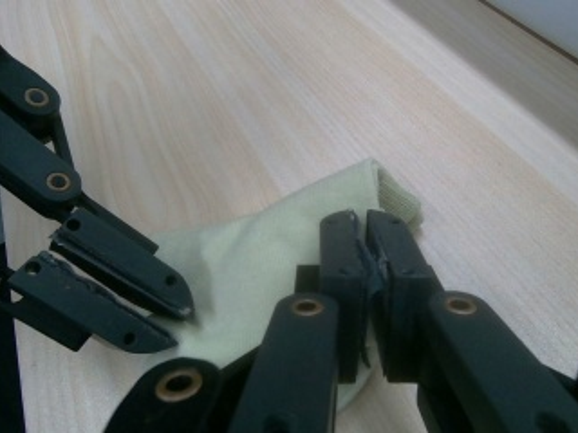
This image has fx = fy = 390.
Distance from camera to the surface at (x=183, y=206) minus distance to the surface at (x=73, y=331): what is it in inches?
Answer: 2.6 inches
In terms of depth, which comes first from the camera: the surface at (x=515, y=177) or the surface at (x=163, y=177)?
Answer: The surface at (x=515, y=177)
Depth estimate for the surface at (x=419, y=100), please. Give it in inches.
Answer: 6.4 inches
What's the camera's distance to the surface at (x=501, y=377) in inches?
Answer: 1.9 inches
